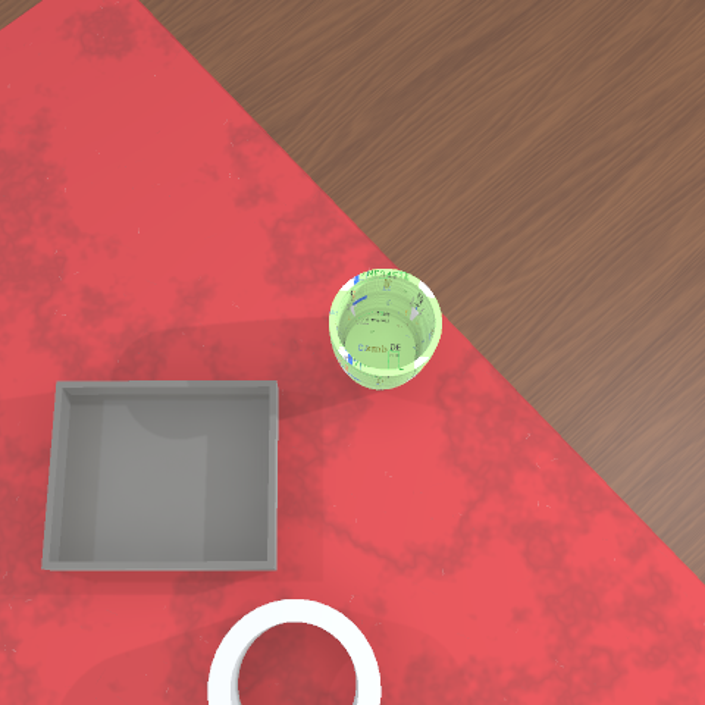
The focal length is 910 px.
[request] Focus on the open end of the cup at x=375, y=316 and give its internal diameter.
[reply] approximately 6.3 centimeters
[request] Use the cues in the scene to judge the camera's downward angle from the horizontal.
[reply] approximately 74 degrees
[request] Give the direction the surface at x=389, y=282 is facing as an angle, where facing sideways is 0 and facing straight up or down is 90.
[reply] approximately 3 degrees
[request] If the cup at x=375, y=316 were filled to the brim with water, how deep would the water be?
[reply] approximately 6.3 centimeters
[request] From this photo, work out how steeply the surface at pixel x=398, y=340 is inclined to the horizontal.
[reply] approximately 0 degrees
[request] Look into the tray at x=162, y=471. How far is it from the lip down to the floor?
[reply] approximately 2.2 centimeters
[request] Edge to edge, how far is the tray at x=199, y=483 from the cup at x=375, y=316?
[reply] approximately 4.3 centimeters
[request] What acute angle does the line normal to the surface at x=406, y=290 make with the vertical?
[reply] approximately 87 degrees
